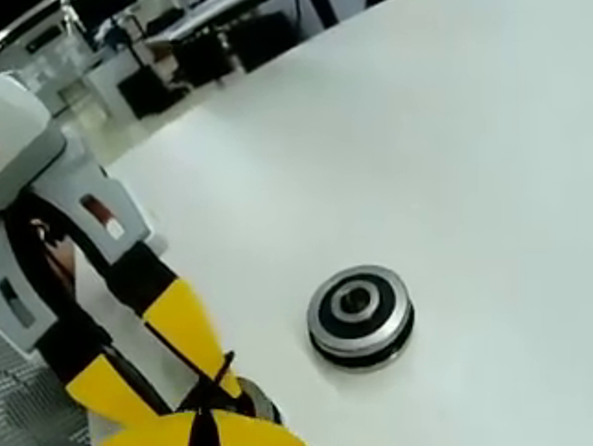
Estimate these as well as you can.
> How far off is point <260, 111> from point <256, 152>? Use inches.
Measured in 3D, the distance from point <256, 152> to point <260, 111> is 3.3in.
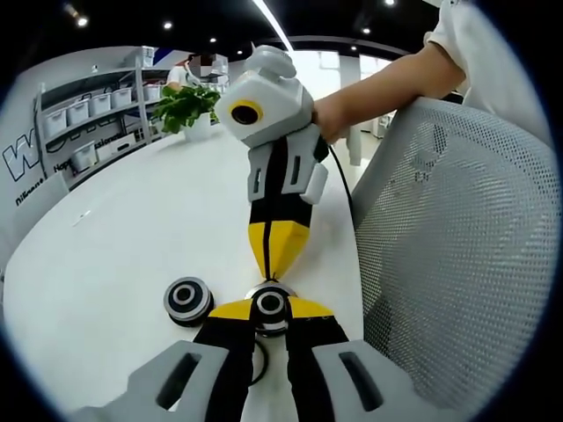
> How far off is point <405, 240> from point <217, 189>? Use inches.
Measured in 3D, the distance from point <217, 189> to point <405, 240> is 11.7in.
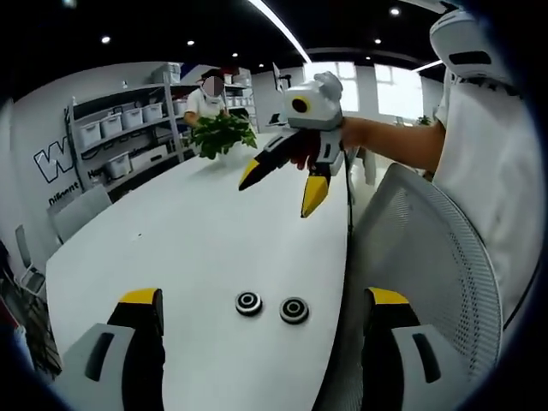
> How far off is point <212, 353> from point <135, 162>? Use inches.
Measured in 3D, the distance from point <135, 162> to point <212, 353> is 99.4in.
